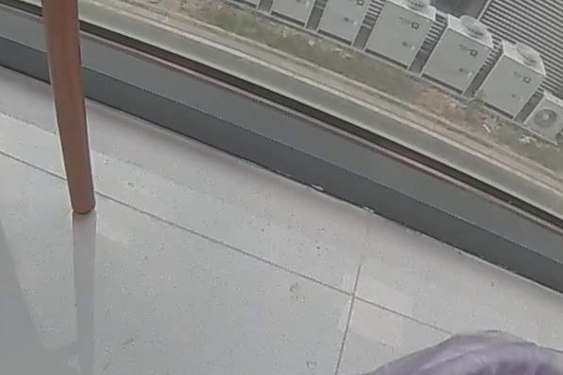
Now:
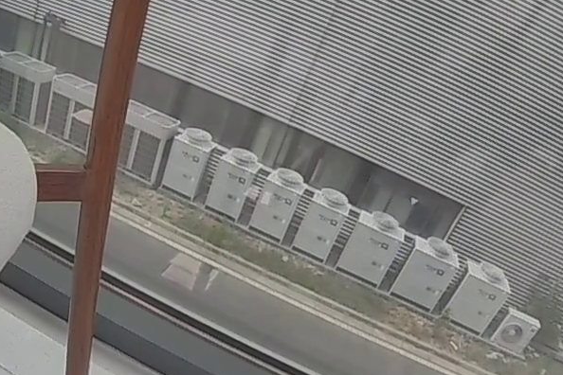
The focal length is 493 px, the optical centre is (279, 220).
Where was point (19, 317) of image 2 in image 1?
[24, 101]
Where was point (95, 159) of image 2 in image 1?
out of view
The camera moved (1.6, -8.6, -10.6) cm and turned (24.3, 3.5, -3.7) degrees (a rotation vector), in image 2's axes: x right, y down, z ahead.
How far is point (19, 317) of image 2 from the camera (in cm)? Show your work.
Same point in image 1: (24, 101)
Lens distortion: too large to triangulate
Depth ≈ 72.6 cm
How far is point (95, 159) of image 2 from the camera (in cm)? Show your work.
Same point in image 1: out of view, so can't triangulate
Depth ≈ 40.3 cm
